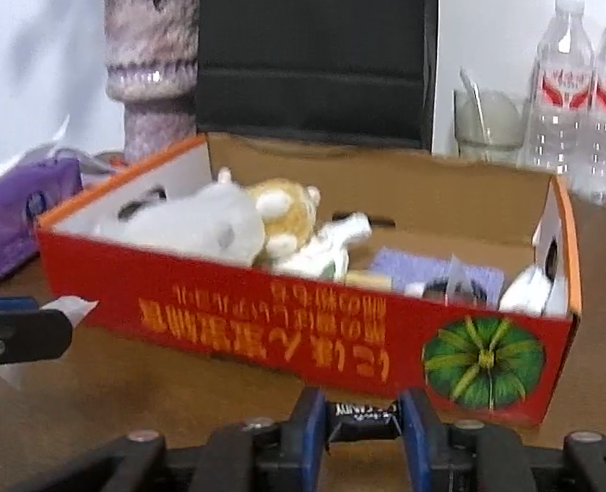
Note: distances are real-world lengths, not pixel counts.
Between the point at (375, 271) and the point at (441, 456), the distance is 29.8 cm.
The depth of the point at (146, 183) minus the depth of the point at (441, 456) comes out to 34.4 cm.
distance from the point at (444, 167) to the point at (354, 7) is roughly 19.2 cm
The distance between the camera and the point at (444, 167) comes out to 43.4 cm.
